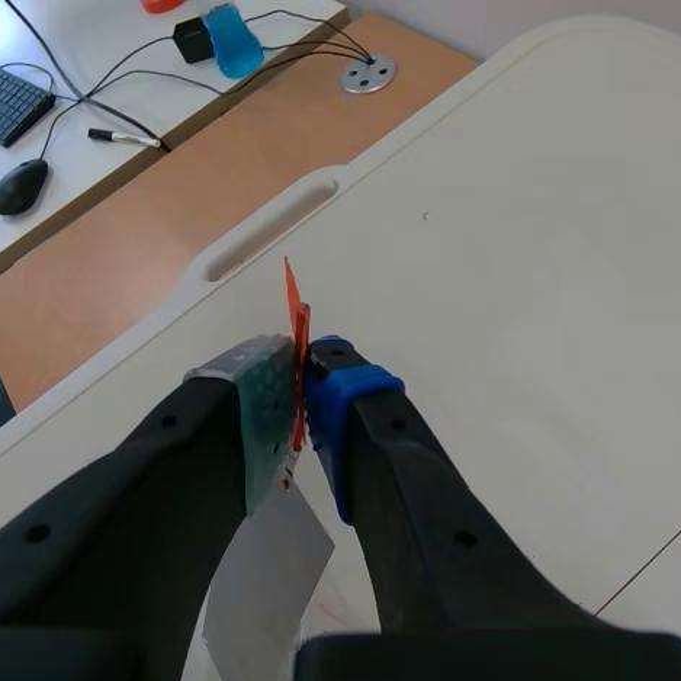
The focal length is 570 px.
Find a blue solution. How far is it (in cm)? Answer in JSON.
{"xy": [238, 51], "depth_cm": 80.2}
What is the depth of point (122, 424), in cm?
30.9
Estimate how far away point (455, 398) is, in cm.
27.3
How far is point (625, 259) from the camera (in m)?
0.286
